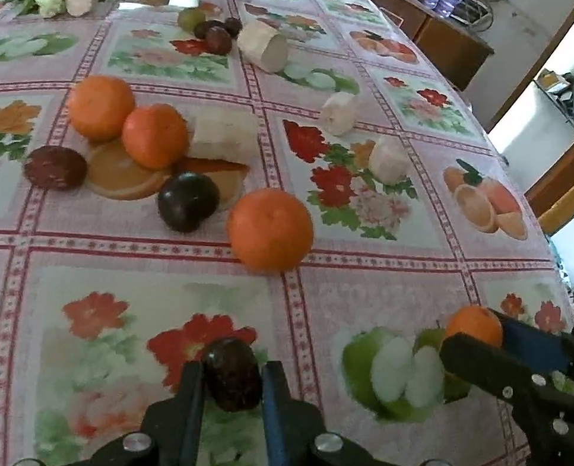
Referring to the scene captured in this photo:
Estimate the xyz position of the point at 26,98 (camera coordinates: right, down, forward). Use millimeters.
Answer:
(-157, -91, 174)

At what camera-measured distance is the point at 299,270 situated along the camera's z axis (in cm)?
17.1

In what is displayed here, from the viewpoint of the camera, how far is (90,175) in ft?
0.522

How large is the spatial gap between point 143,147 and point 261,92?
0.122 meters

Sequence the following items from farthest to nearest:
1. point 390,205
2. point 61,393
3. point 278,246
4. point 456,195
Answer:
point 456,195, point 390,205, point 278,246, point 61,393

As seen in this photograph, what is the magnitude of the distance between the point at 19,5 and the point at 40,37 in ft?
0.373

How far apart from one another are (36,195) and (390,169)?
0.667 feet

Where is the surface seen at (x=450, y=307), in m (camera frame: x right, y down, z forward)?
(0.097, 0.040, 0.195)

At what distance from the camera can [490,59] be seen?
4.326 ft

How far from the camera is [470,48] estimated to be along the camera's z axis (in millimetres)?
1274

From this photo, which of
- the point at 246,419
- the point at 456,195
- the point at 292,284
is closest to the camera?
the point at 246,419

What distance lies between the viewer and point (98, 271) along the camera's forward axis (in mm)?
133

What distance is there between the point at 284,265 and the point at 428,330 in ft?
0.301

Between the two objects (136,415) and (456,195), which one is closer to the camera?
(136,415)

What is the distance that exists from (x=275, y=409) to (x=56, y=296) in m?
0.096

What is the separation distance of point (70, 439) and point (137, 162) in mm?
128

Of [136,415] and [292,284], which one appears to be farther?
[292,284]

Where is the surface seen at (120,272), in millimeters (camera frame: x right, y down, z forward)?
(-67, 15, 137)

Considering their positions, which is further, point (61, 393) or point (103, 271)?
point (103, 271)

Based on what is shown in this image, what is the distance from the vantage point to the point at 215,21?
0.275m

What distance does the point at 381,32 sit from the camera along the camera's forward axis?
43.3 cm

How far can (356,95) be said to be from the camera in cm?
30.3

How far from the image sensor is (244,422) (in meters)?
0.120
